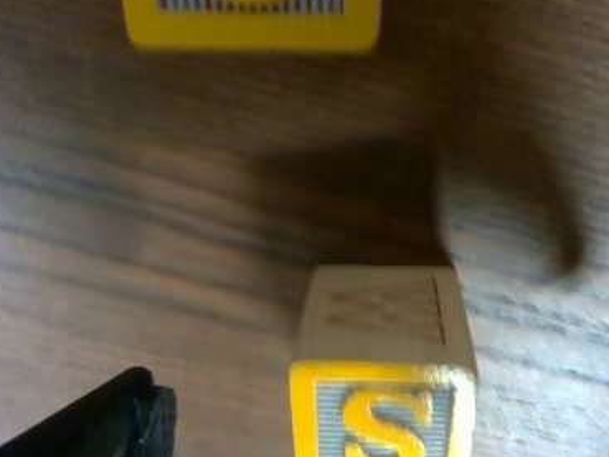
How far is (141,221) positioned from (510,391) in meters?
0.09

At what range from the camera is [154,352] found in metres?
0.13

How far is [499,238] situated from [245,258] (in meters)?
0.05

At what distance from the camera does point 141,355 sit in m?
0.13

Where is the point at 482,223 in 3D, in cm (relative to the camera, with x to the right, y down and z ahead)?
(3.6, -0.1, 10.5)

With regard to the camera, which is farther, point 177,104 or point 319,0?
point 177,104

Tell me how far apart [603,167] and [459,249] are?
32mm

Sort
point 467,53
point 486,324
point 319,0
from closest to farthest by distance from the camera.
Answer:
point 319,0 → point 467,53 → point 486,324

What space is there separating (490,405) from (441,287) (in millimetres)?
41

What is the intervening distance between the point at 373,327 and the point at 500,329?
0.125 feet

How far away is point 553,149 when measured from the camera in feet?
0.32

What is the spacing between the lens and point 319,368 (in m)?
0.09

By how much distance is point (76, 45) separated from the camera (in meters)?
0.10

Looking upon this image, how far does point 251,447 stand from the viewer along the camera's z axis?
140mm

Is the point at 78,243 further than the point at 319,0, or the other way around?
the point at 78,243

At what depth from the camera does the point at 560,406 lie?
8.1cm

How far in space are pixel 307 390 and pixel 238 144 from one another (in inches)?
1.86

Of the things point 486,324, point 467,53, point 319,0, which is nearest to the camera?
point 319,0

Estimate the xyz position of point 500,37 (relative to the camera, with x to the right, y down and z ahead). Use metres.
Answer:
(0.034, -0.034, 0.089)

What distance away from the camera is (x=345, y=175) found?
4.11 inches

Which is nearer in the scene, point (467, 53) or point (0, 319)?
point (467, 53)

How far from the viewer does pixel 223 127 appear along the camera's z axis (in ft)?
0.34

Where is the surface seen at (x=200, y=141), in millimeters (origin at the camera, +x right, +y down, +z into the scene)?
(-20, -17, 106)
